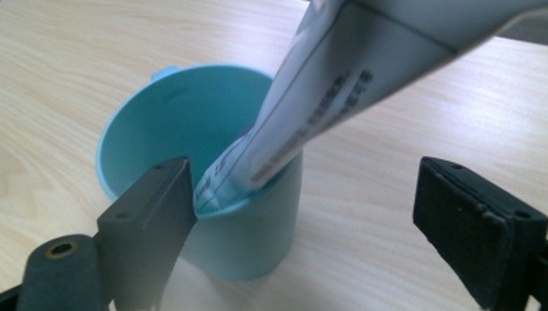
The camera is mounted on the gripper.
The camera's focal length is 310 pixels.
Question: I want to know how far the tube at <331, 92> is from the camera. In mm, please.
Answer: 59 millimetres

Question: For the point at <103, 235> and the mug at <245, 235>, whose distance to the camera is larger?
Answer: the mug at <245, 235>

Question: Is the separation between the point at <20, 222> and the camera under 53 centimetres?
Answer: yes

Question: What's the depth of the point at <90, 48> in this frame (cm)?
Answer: 38 centimetres

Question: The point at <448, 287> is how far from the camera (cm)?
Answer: 18 centimetres

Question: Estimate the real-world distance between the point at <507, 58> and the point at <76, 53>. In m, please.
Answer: 0.47 metres

